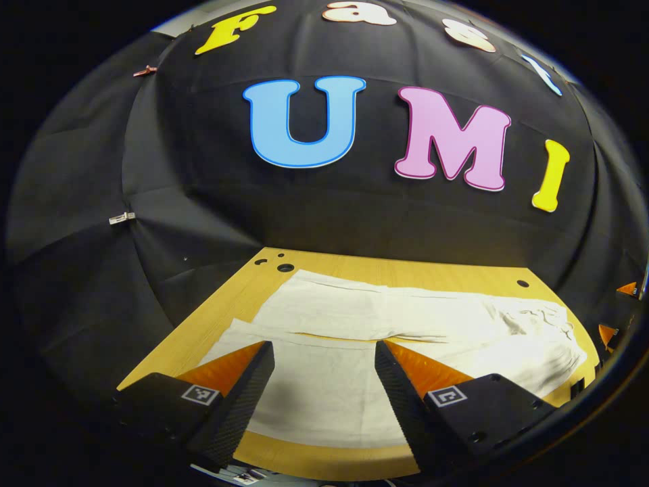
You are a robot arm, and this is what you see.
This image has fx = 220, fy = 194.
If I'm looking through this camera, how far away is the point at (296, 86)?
Roughly 41.2 centimeters
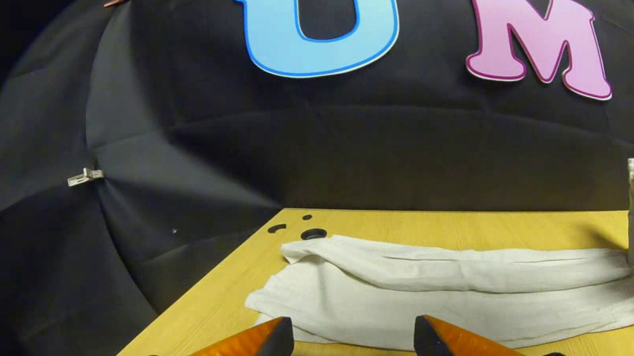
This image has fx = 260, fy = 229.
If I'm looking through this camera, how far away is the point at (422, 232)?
Roughly 45.5 centimeters
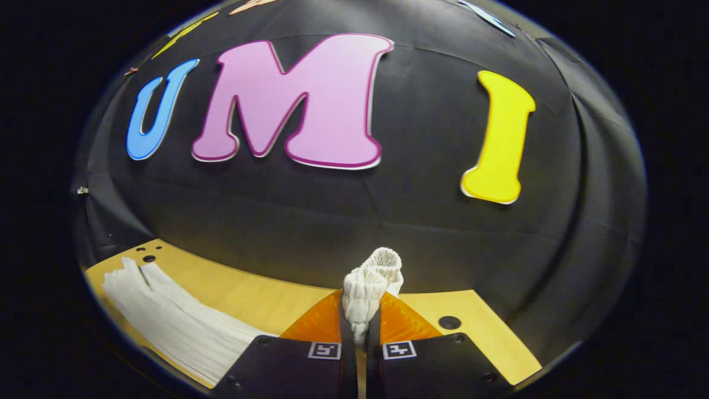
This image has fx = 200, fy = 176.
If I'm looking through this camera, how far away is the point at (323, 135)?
Roughly 32.0 centimeters
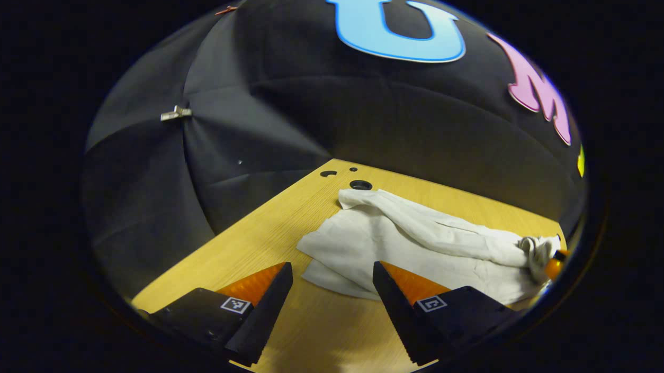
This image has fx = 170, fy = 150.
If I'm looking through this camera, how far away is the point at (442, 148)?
Roughly 34.4 centimeters
